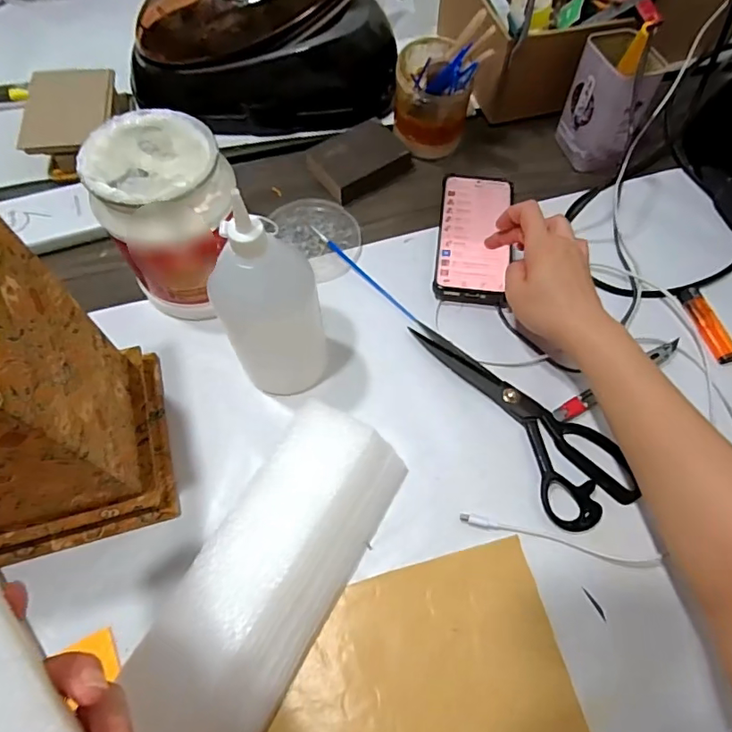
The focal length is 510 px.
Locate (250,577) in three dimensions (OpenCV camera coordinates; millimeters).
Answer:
(-78, 146, 348)

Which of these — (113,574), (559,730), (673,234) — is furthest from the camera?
(673,234)

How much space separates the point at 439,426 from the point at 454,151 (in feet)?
1.164

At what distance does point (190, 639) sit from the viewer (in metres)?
0.327

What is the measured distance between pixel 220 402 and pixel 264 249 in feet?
0.597

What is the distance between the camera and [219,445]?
1.517ft

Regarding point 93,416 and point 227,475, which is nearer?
point 93,416

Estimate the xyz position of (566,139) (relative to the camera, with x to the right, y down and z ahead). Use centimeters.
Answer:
(23.7, -26.4, 60.3)

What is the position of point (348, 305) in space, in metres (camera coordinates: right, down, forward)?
(-0.015, -0.058, 0.512)

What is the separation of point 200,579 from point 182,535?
7.4cm

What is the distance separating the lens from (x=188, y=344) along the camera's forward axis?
50.4 centimetres

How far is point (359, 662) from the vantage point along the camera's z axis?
0.365 metres

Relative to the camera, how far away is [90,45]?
29.76 inches

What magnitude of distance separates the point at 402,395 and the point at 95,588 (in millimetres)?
285

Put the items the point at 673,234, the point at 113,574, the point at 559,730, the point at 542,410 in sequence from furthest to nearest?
the point at 673,234, the point at 542,410, the point at 113,574, the point at 559,730

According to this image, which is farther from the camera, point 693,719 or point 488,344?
point 488,344

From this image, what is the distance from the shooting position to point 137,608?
383 millimetres

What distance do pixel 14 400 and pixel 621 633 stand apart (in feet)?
1.405

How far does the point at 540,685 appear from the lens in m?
0.351

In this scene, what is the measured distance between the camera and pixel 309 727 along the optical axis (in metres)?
0.347

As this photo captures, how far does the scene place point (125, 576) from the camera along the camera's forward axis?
0.396 metres

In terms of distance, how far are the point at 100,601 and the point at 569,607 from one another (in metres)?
0.360

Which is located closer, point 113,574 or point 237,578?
point 237,578
